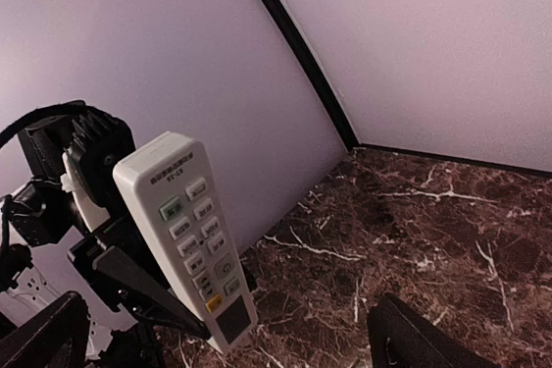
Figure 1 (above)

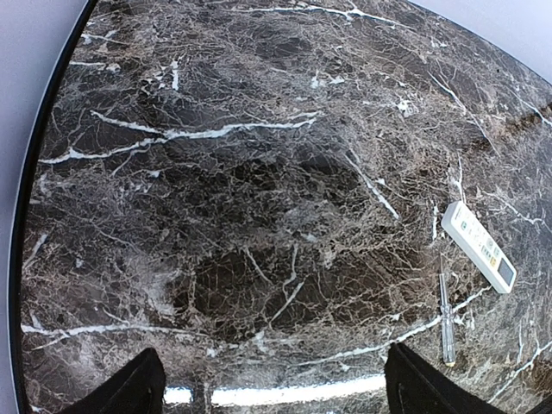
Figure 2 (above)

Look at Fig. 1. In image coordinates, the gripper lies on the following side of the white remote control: right.
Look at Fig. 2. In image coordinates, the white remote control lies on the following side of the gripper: right.
